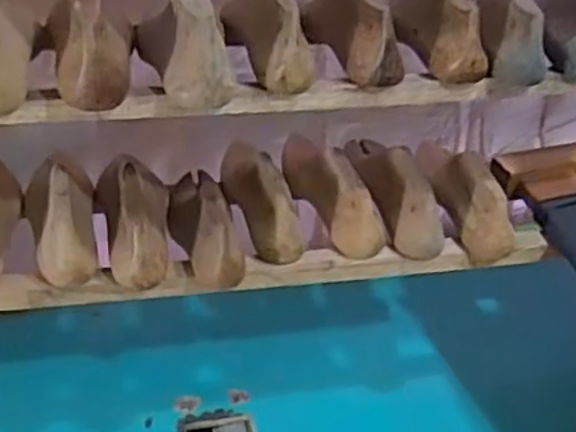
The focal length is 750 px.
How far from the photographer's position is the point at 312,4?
0.78 m

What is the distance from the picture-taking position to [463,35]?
691mm

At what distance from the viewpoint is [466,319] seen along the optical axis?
1.00 m

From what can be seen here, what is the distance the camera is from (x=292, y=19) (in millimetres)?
658

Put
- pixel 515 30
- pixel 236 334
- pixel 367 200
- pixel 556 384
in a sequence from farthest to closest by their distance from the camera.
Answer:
pixel 236 334 > pixel 556 384 > pixel 367 200 > pixel 515 30

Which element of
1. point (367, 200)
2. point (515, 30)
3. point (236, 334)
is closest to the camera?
point (515, 30)

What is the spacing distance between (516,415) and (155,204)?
521 millimetres

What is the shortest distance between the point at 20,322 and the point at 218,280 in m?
0.41

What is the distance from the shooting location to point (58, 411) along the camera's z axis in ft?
3.00

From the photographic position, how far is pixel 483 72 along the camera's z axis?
0.70 metres

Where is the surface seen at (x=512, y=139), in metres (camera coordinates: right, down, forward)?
(0.394, -0.135, 1.354)

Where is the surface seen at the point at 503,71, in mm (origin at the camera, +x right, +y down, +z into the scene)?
(197, -132, 706)

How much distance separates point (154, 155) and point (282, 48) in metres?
0.47

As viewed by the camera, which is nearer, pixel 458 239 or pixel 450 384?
pixel 458 239

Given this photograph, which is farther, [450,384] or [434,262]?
[450,384]

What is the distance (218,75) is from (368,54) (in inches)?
5.69

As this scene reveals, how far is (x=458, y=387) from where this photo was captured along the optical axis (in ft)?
3.26

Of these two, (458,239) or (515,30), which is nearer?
(515,30)

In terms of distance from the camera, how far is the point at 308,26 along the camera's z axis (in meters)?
0.78

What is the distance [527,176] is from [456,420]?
313mm

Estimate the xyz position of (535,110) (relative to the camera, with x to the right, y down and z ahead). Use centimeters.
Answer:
(42.8, -18.3, 133.8)

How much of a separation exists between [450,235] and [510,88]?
0.19 metres

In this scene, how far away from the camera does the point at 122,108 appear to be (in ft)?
2.11
